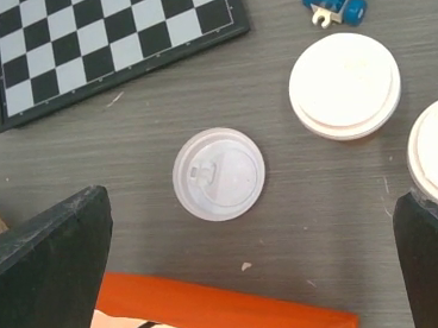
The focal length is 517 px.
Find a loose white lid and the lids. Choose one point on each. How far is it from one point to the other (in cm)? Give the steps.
Loose white lid: pixel (219, 174), depth: about 51.9 cm
Lids: pixel (345, 85), depth: about 40.9 cm
Gap in the image plane: about 13.4 cm
Depth gap = 51.9 - 40.9 = 11.0 cm
Straight-line distance = sqrt(gap in the image plane^2 + depth gap^2) = sqrt(13.4^2 + 11.0^2) = 17.3 cm
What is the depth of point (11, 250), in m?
0.098
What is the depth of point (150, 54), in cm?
56.3
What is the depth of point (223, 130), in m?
0.514
